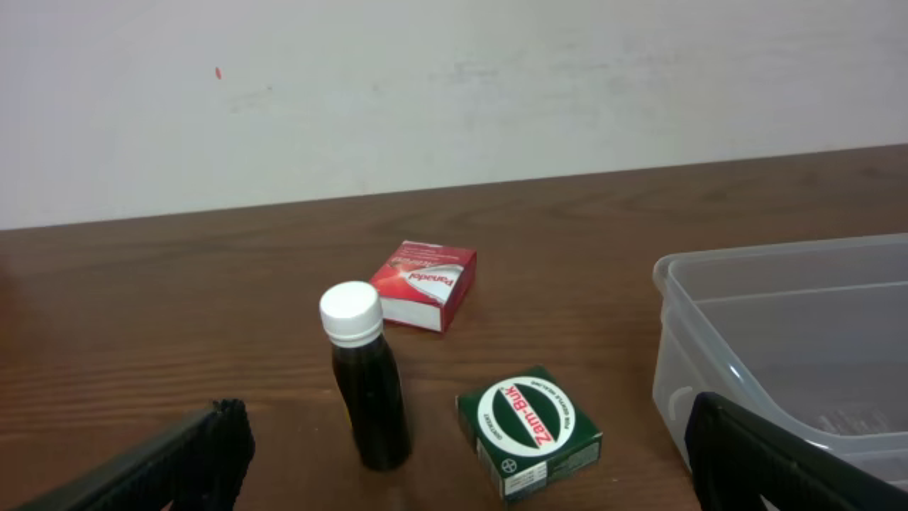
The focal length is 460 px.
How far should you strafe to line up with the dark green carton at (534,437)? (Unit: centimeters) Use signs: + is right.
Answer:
+4.2
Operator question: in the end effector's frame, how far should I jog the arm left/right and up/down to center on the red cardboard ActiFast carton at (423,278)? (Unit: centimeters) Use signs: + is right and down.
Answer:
[-2.8, +11.0]
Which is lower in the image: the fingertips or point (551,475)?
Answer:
point (551,475)
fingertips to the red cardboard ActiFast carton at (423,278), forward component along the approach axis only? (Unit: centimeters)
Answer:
25.9
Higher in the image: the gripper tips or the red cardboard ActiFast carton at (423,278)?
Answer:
the red cardboard ActiFast carton at (423,278)
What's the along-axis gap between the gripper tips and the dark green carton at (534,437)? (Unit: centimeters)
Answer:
11.1
